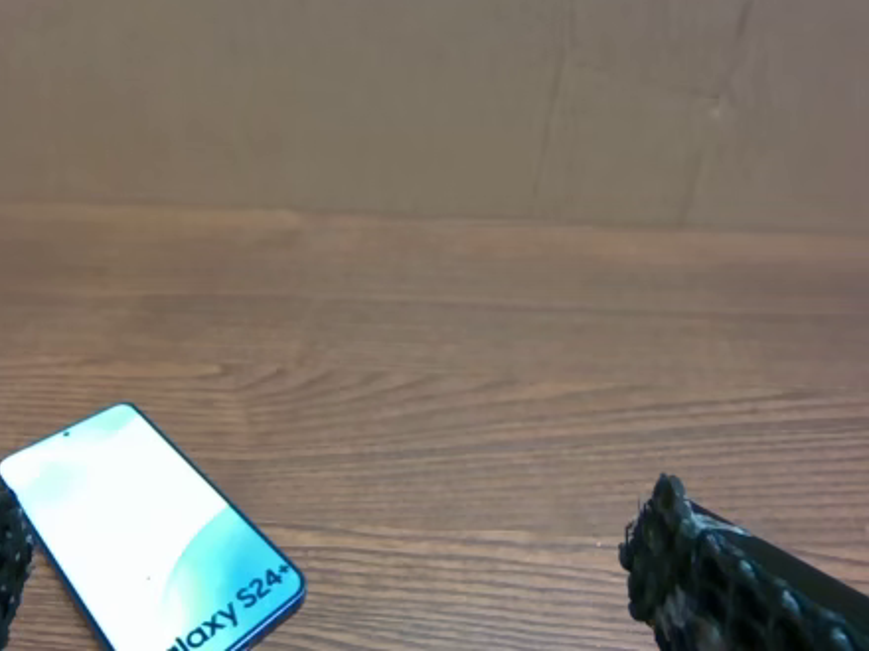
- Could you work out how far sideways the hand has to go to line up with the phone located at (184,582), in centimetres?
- left 6 centimetres
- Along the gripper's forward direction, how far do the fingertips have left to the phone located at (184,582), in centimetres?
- 11 centimetres
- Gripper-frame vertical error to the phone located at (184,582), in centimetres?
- down 15 centimetres
